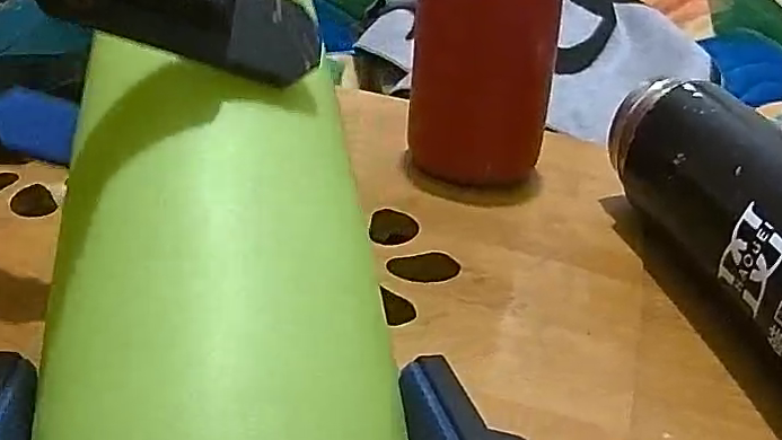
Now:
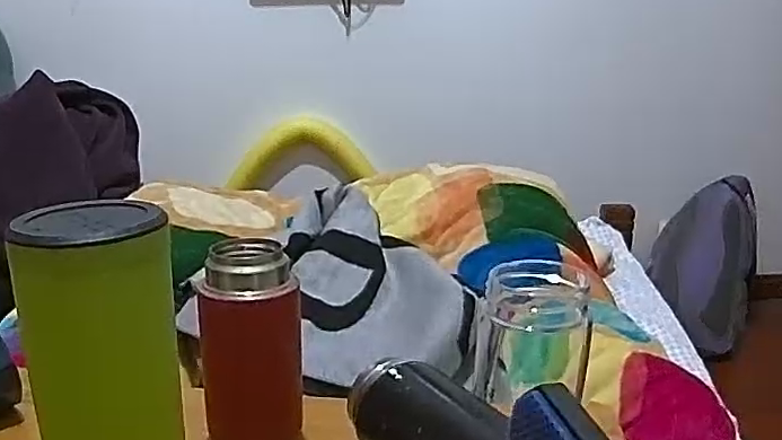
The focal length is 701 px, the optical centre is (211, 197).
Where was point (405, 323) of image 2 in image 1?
[640, 83]
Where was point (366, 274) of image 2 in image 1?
[594, 20]
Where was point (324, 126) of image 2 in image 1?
out of view
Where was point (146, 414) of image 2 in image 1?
moved
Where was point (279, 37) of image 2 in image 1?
out of view
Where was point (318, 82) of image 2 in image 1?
out of view
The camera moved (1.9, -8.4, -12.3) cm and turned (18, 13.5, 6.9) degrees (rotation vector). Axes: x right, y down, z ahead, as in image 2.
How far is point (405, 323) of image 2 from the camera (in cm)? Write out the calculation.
Match in image 1: (640, 83)
Lens distortion: too large to triangulate
Estimated depth ≈ 64.9 cm
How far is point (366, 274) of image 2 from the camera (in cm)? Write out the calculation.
Match in image 1: (594, 20)
Lens distortion: too large to triangulate
Estimated depth ≈ 72.0 cm
